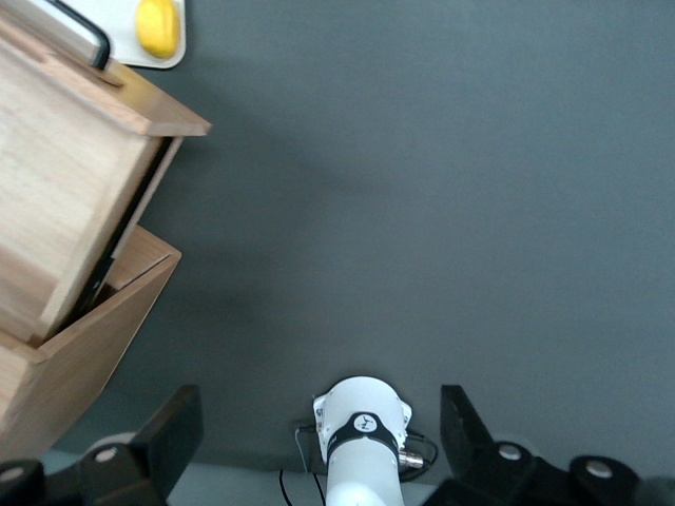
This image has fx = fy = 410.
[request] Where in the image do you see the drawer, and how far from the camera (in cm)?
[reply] column 63, row 179, 36.1 cm
